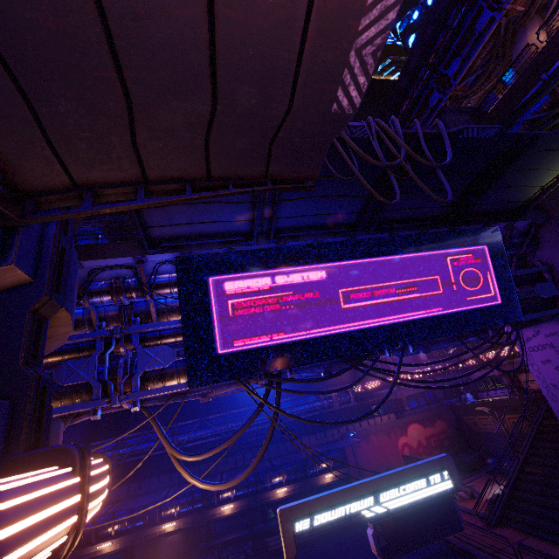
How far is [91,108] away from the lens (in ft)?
9.54

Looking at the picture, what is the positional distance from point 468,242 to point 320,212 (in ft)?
23.5

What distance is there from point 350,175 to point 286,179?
546cm

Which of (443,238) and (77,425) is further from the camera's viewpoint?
(77,425)

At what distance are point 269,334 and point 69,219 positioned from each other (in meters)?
6.70

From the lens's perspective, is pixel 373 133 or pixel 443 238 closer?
pixel 373 133

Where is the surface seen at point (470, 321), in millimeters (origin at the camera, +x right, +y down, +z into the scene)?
(7948, 1764, 11641)

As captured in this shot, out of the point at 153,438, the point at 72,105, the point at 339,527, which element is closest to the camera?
the point at 72,105

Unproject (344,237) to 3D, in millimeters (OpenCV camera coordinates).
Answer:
(2625, -1709, 11273)

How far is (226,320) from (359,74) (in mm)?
7830

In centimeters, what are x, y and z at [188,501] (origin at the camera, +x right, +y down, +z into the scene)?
(-827, 2014, 2533)

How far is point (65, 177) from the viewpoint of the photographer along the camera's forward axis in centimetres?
350

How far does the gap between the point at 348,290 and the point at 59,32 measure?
978 centimetres

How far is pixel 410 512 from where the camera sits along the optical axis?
7.48 m

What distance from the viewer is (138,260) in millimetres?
9492

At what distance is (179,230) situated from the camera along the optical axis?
9.44m

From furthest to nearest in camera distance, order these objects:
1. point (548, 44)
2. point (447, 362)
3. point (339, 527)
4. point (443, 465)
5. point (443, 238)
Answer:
point (447, 362), point (339, 527), point (548, 44), point (443, 238), point (443, 465)

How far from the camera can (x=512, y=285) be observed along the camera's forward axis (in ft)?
40.8

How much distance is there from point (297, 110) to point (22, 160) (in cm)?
321

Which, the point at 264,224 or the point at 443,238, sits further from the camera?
the point at 443,238

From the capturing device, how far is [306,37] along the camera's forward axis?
9.09 ft

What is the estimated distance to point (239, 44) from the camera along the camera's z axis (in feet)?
8.91

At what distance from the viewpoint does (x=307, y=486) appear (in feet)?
88.9
